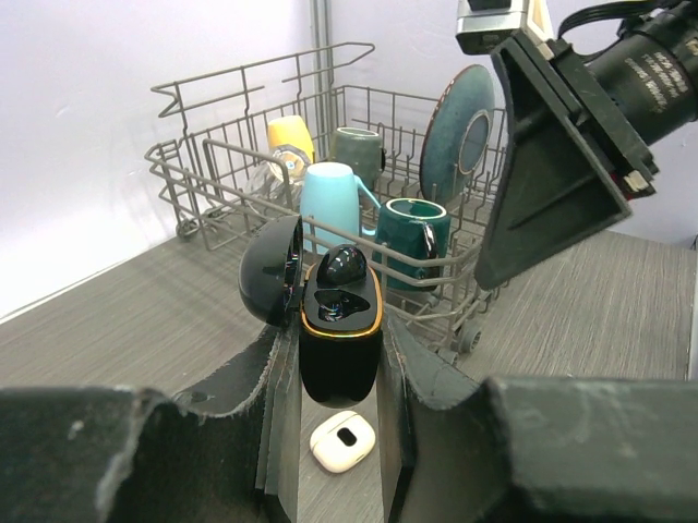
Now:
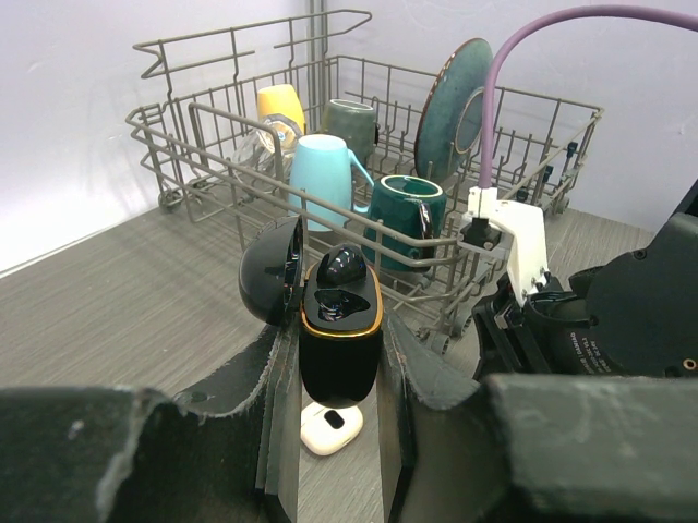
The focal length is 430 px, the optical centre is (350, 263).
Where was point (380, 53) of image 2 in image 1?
[384, 82]
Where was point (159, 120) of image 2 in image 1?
[176, 155]
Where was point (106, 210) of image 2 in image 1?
[127, 242]
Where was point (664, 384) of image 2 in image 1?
on the gripper
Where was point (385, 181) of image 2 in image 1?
[390, 204]
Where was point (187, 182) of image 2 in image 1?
[202, 212]
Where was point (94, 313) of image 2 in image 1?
[117, 340]
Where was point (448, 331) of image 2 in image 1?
[457, 348]
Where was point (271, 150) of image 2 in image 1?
[281, 179]
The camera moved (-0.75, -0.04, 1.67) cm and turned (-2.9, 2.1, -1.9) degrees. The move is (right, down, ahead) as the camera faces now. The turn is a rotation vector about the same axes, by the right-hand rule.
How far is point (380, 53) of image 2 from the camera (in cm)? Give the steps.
Same point in image 1: (384, 82)
Lens distortion: small
Corrected for the turn = (384, 82) rotated by (2.9, -2.1, 1.9) degrees = (375, 57)
Parallax in x = 375 - 380 = -5 px, too small to triangulate
Depth by eye ≈ 80.9 cm
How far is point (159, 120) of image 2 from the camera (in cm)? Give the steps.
Same point in image 1: (176, 155)
Lens distortion: small
Corrected for the turn = (176, 155) rotated by (2.9, -2.1, 1.9) degrees = (159, 123)
Parallax in y = 123 - 120 = 3 px, too small to triangulate
Depth by eye ≈ 59.4 cm
